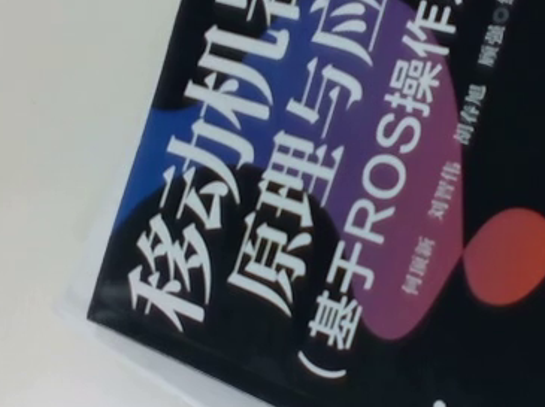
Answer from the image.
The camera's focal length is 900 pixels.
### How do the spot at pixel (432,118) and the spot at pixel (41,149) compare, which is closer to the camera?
The spot at pixel (432,118)

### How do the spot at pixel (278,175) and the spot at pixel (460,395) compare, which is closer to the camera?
The spot at pixel (460,395)

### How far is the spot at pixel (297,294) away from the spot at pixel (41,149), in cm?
16.2 cm

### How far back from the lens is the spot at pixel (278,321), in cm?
25.9 cm

